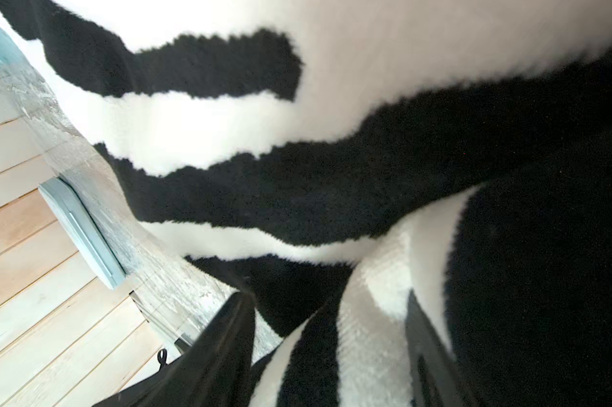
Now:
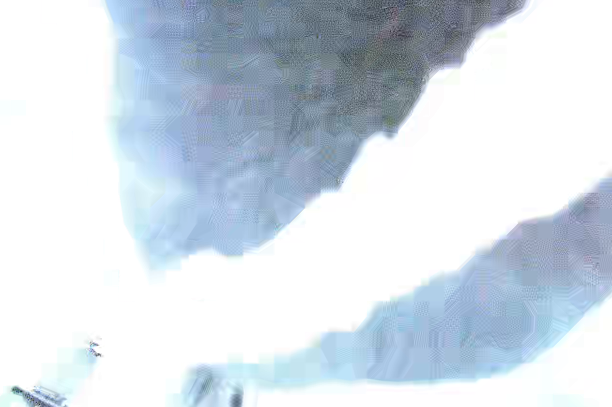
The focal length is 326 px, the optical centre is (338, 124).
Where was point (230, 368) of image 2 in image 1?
moved
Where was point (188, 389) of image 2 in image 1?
moved
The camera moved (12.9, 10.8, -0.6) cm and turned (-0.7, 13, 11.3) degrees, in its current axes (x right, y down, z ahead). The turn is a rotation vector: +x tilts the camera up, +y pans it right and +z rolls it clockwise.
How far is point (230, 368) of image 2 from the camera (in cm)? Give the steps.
Match in image 1: it moved, so can't triangulate
Estimated depth ≈ 7.1 cm
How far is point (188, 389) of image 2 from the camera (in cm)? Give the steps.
Match in image 1: it moved, so can't triangulate
Estimated depth ≈ 6.0 cm
